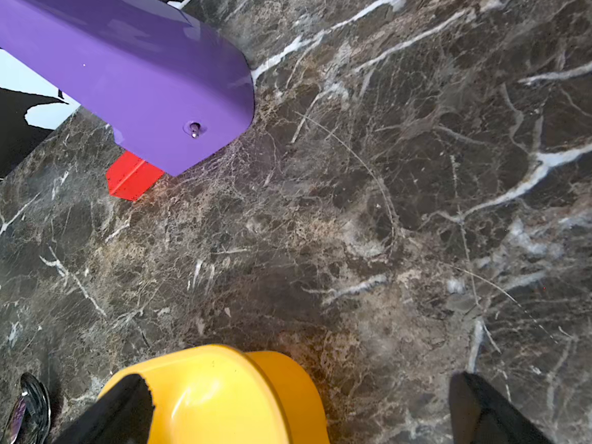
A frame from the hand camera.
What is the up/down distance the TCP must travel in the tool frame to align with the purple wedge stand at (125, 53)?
up: 0.063 meters

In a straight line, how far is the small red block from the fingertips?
roughly 0.295 meters

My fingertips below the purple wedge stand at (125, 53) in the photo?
yes

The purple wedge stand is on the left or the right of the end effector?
left

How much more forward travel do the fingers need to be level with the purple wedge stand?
roughly 0.173 meters

